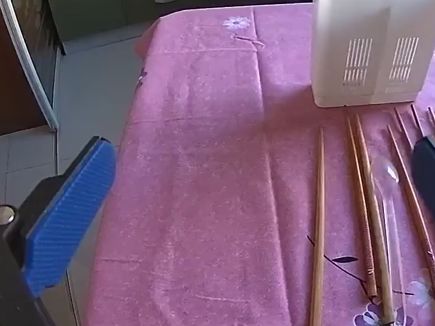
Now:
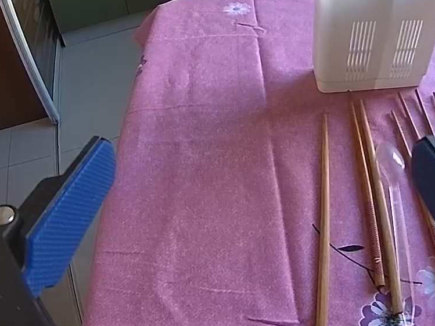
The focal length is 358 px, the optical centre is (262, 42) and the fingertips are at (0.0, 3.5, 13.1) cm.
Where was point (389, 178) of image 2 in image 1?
[383, 191]
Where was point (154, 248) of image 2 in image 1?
[152, 257]
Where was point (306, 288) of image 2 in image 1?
[300, 297]
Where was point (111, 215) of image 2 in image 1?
[110, 224]
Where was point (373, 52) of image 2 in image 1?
[369, 68]
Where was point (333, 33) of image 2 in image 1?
[330, 50]
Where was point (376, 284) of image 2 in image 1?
[368, 294]
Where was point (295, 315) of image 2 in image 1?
[288, 324]
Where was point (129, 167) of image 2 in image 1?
[128, 177]
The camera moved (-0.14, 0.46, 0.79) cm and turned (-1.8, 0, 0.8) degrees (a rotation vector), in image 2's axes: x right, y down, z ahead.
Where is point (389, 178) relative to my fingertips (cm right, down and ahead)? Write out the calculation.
Same point in image 1: (383, 191)
Lens distortion: too large to triangulate
Depth by eye ~ 29.9 cm
Right of the camera ~ 11.8 cm
Down from the camera ~ 12.6 cm
From the fingertips = (right, down, depth) - fingertips = (11.8, 12.6, 29.9) - (0.0, 3.5, 13.1) = (11.8, 9.1, 16.8) cm
Between the fingers? no
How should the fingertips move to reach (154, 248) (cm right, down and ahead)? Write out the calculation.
Same point in image 1: (152, 257)
Lens distortion: too large to triangulate
Depth by eye ~ 24.8 cm
Right of the camera ~ -8.8 cm
Down from the camera ~ 16.9 cm
From the fingertips = (right, down, depth) - fingertips = (-8.8, 16.9, 24.8) - (0.0, 3.5, 13.1) = (-8.8, 13.4, 11.7) cm
Between the fingers? no
